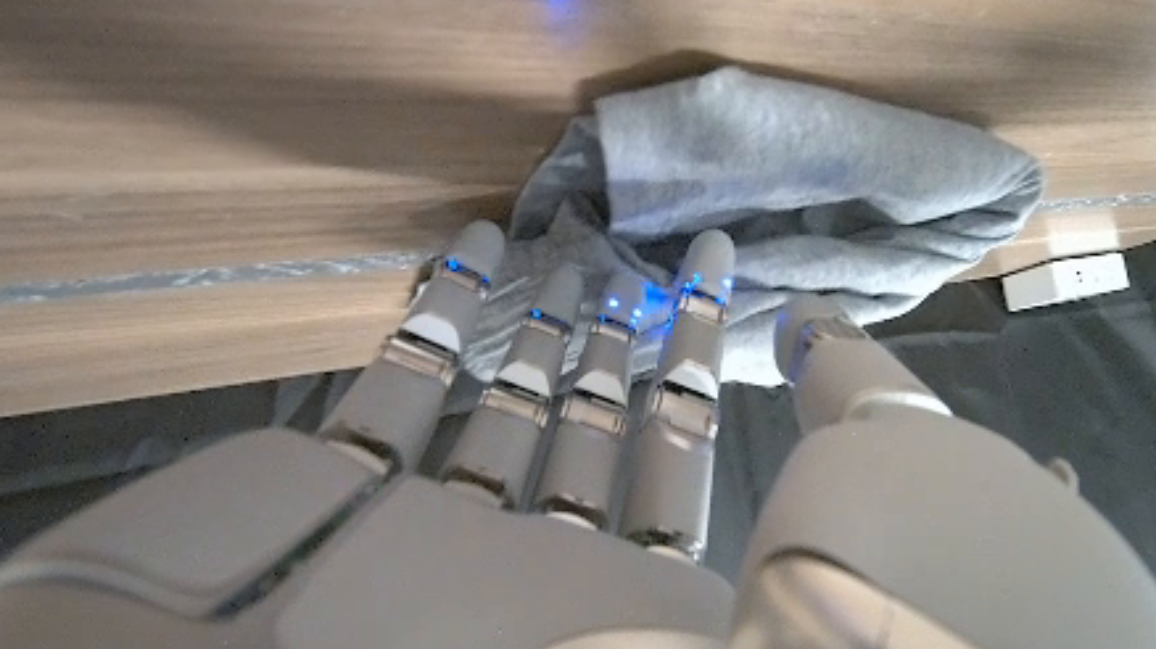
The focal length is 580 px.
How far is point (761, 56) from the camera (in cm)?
15.1
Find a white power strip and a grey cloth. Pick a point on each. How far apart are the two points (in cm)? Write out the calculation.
White power strip: at (1072, 278), depth ≈ 72.9 cm
Grey cloth: at (785, 162), depth ≈ 15.8 cm
Difference across the image ≈ 52.2 cm
Depth difference = 72.9 − 15.8 = 57.1 cm
Total distance = √(difference across the image² + depth difference²) = √(52.2² + 57.1²) = 77.4 cm
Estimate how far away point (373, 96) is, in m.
0.14
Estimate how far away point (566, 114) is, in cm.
15.8
